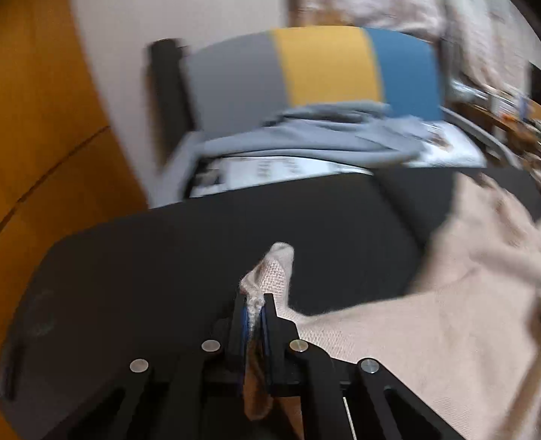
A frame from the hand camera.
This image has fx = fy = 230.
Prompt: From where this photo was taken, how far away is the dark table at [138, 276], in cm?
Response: approx. 31.3 cm

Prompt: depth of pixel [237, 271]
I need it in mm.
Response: approx. 294 mm

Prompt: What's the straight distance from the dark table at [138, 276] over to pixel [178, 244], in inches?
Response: approx. 3.3 in

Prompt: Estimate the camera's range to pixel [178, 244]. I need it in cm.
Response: approx. 35.3 cm

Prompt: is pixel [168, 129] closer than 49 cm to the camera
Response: no

